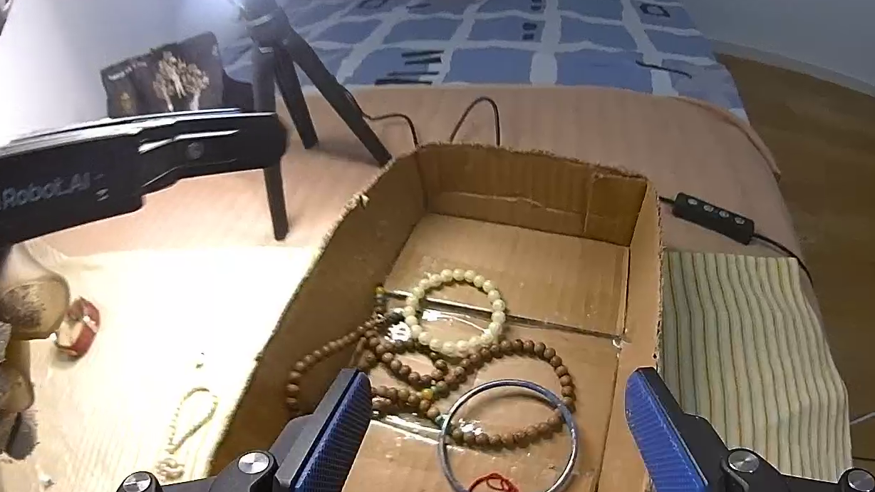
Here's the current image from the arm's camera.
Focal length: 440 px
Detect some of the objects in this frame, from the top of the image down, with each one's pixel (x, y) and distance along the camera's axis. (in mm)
- black inline remote: [735, 226], 305 mm
- white bead bracelet: [492, 334], 249 mm
- brown bead necklace: [422, 394], 228 mm

